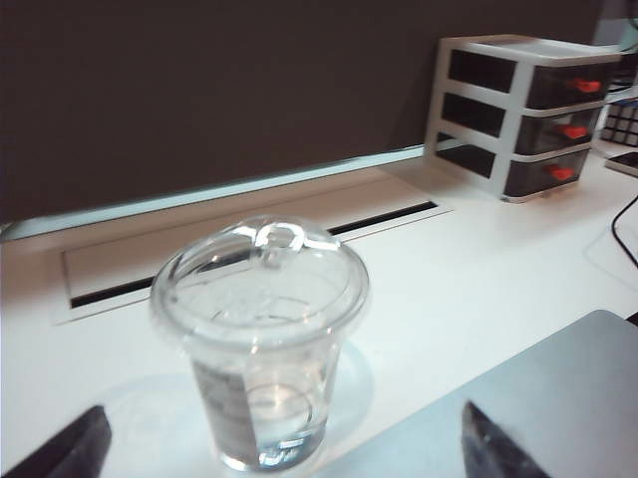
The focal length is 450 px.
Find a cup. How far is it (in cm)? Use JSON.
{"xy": [262, 339], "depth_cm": 17.4}
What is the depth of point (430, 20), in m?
0.528
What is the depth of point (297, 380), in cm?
19.7
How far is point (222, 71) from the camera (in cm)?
44.2
